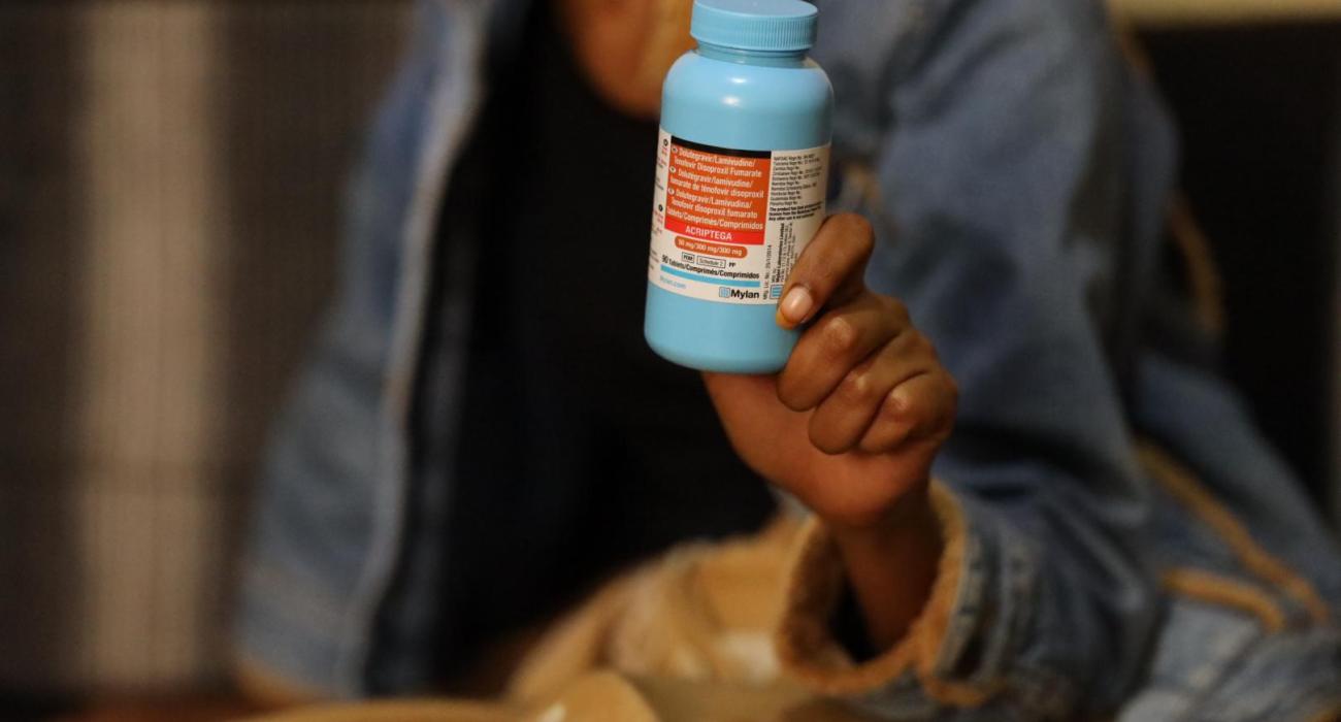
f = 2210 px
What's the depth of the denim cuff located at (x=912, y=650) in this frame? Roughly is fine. 74 cm
